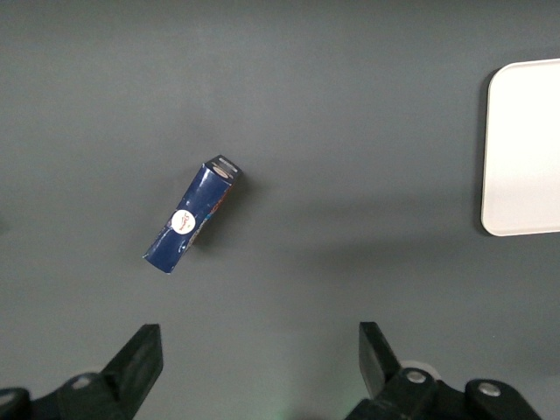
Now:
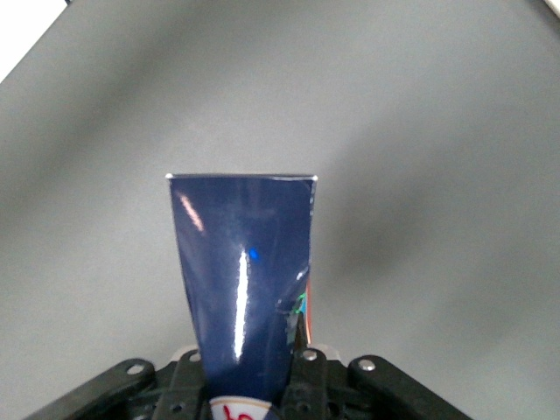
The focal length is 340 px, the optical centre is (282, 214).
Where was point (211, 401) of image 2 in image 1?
on the gripper
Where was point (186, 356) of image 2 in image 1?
on the gripper
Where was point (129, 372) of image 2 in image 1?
on the gripper
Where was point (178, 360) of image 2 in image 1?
on the gripper
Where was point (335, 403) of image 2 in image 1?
on the gripper
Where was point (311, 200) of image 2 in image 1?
moved
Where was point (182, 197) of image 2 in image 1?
moved
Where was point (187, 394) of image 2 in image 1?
on the gripper
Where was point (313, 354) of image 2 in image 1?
on the gripper
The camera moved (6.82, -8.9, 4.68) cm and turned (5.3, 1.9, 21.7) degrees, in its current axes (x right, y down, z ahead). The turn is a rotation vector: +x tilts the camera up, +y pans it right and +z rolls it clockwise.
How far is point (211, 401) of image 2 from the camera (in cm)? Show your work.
Same point in image 1: it moves with the camera, so can't triangulate
Depth ≈ 9.8 cm
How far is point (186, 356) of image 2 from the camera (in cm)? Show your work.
Same point in image 1: it moves with the camera, so can't triangulate
Depth ≈ 11.7 cm
